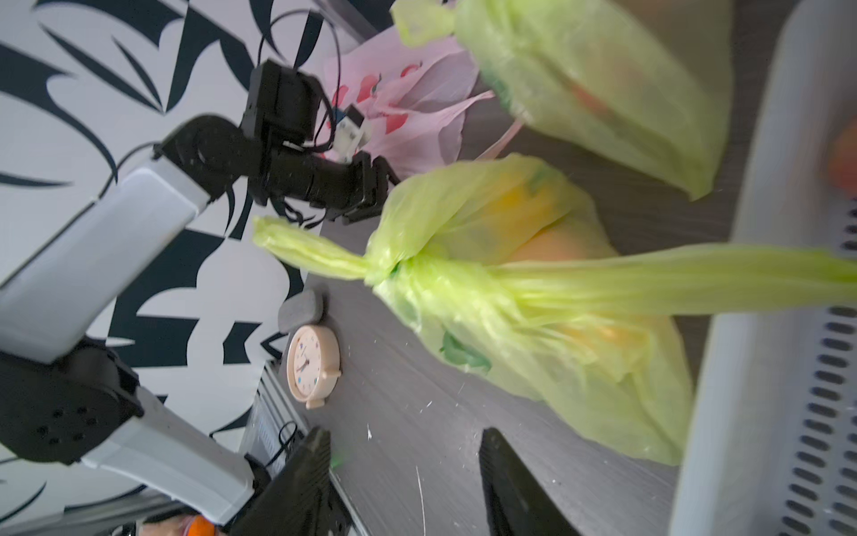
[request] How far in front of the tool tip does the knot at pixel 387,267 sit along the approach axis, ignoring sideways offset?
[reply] The approach-axis offset between the TCP and the knot at pixel 387,267 is 11.2 cm.
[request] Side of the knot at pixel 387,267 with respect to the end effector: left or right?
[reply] Relative to the end effector, the knot at pixel 387,267 falls on the left.
